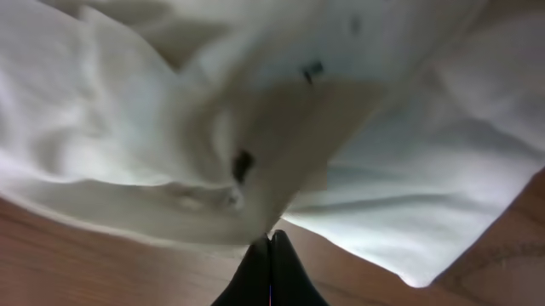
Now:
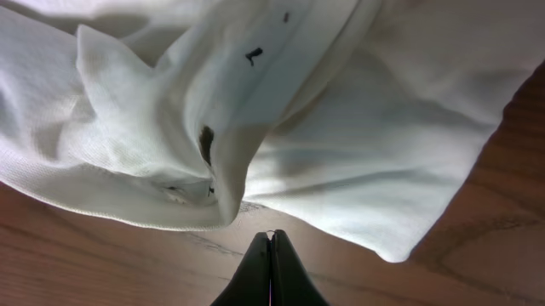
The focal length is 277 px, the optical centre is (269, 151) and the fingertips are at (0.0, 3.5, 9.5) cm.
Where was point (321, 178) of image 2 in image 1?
[350, 197]
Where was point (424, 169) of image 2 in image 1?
[463, 195]
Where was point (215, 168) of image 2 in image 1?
[249, 189]
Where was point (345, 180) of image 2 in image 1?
[379, 202]
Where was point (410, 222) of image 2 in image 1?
[440, 249]
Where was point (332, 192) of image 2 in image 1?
[360, 212]
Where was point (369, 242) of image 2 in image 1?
[393, 266]
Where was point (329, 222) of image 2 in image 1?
[352, 242]
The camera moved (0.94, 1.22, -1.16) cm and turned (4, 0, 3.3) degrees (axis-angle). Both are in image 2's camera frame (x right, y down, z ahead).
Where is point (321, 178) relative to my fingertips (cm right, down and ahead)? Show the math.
Same point in image 1: (350, 197)
Lens distortion: small
With the camera's turn undone = (350, 197) rotated by (-4, 0, -3.3) degrees = (354, 212)
Shift in y = 212 - 178 = 34 px
Pixels from centre = 212 - 151 = 61 px
Depth = (focal length * move down - pixels from centre * move ahead) / shift = (277 * 1.22 - 61 * (-1.16)) / 34 = (337.94 - (-70.76)) / 34 = 408.7 / 34 = 12.0 cm
Right of the camera = (x - centre x) * depth / focal length = (321 - 269) * 12.0 / 277 = 2.3 cm
Down from the camera = (y - centre y) * depth / focal length = (178 - 151) * 12.0 / 277 = 1.2 cm
From the fingertips = (right, down, depth) - fingertips = (2.3, 1.2, 12.0) - (0.0, 3.5, 9.5) = (2.3, -2.3, 2.5) cm
If I closed now, would that point be between the fingertips? no
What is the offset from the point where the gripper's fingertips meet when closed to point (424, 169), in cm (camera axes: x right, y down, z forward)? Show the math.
Same point in image 1: (463, 195)
Lens distortion: small
With the camera's turn undone = (463, 195) rotated by (-4, 0, -3.3) degrees = (468, 204)
Shift in x = 468 - 424 = 44 px
Pixels from centre = 468 - 269 = 199 px
Depth = (focal length * move right - pixels from centre * move ahead) / shift = (277 * 0.94 - 199 * (-1.16)) / 44 = (260.38 - (-230.84)) / 44 = 491.22 / 44 = 11.2 cm
Right of the camera = (x - centre x) * depth / focal length = (424 - 269) * 11.2 / 277 = 6.3 cm
Down from the camera = (y - centre y) * depth / focal length = (169 - 151) * 11.2 / 277 = 0.7 cm
From the fingertips = (right, down, depth) - fingertips = (6.3, 0.7, 11.2) - (0.0, 3.5, 9.5) = (6.3, -2.8, 1.7) cm
If I closed now, would that point be between the fingertips? no
